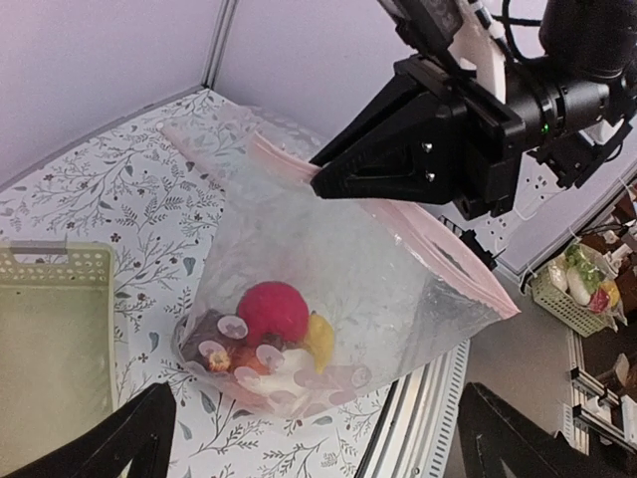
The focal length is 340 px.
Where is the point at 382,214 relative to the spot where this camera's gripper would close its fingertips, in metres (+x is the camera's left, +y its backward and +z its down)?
(-0.040, -0.106, -0.064)

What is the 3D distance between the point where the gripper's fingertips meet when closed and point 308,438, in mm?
354

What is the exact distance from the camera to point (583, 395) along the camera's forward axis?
2.011ft

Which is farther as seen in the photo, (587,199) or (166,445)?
(587,199)

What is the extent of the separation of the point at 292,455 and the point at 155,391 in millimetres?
357

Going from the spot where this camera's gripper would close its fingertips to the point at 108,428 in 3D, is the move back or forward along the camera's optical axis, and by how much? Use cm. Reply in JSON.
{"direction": "back", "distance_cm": 3.1}

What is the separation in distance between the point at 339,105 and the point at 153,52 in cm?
45.1

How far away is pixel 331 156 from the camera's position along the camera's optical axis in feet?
0.606

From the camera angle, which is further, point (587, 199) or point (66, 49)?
point (587, 199)

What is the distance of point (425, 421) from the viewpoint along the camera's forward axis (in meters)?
0.449

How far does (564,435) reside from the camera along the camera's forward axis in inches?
20.11

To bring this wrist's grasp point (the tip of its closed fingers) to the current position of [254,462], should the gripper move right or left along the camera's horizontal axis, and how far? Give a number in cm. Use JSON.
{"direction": "left", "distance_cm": 7.3}

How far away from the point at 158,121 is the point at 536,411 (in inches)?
40.11

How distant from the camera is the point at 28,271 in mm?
329

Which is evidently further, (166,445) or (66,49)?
(66,49)

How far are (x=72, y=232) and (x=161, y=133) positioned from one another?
0.303 meters

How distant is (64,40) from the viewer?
39.0cm

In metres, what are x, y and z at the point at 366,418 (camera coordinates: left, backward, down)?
(-0.072, -0.425, 0.259)

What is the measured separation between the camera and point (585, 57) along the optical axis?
126 millimetres

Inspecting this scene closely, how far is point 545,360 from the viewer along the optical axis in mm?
639

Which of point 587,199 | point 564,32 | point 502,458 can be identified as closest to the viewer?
point 502,458

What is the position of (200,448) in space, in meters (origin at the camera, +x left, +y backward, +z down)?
(0.133, -0.325, 0.249)

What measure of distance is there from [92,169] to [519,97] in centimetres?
63.0

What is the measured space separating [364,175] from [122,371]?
367 millimetres

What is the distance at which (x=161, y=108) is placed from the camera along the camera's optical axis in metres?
0.698

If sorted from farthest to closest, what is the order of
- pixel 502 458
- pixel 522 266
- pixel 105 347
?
1. pixel 522 266
2. pixel 105 347
3. pixel 502 458

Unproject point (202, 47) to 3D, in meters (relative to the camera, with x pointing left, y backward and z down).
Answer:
(0.293, -0.756, -0.484)
